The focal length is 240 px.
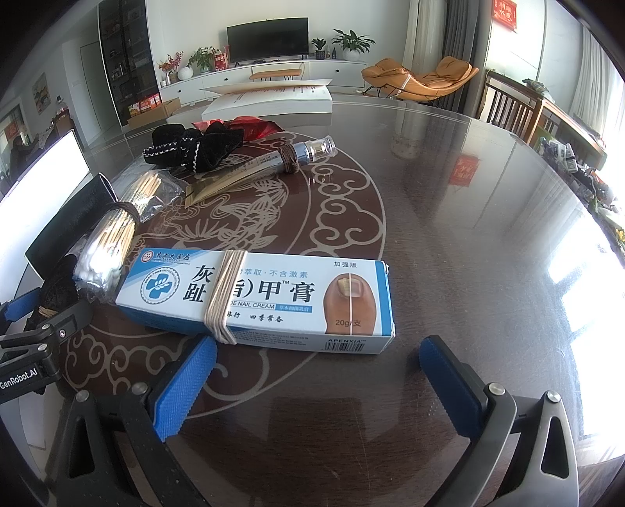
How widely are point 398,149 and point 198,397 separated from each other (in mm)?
272

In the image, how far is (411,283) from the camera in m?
0.129

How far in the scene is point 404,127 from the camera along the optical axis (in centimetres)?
27.2

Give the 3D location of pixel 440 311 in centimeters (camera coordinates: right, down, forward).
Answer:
(6.8, 2.4, 11.8)

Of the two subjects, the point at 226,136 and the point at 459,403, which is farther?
the point at 226,136

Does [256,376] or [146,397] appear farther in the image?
[256,376]

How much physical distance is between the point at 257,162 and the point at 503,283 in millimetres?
209

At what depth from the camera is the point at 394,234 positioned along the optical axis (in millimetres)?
151

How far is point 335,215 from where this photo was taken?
161 mm

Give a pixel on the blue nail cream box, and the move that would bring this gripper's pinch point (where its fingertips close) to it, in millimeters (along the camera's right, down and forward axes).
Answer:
(266, 296), offset (-21, -24, -32)

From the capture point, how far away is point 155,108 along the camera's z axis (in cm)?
172.7

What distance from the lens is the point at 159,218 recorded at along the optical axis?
0.545 ft

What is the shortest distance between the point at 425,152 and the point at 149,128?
0.478m

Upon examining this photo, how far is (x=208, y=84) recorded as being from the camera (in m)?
1.863

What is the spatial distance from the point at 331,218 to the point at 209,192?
0.335 ft

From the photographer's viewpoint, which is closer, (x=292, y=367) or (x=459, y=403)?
(x=459, y=403)

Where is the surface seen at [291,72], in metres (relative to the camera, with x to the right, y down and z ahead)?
(-0.227, -1.820, 1.693)

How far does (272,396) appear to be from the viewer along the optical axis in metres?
0.095
